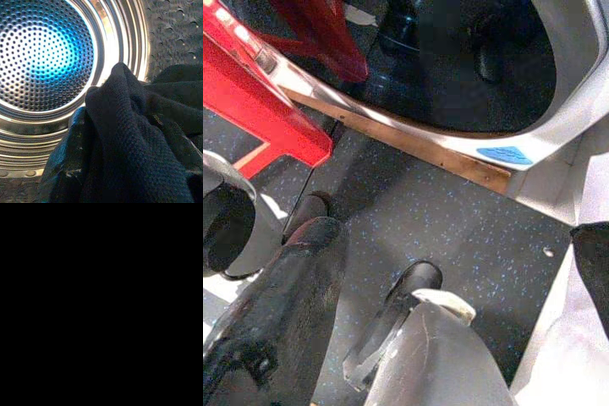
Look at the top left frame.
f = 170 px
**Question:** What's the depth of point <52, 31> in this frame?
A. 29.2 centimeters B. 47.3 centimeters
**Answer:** B.

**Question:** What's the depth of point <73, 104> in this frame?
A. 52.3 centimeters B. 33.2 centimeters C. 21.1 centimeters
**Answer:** A.

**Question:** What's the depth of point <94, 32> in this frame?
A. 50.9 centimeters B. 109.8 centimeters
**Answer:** A.

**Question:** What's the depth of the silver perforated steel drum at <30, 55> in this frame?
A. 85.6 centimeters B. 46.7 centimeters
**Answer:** B.

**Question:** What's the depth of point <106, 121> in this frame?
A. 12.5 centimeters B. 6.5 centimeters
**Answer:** B.

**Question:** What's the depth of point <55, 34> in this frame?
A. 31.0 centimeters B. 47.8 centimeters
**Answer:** B.

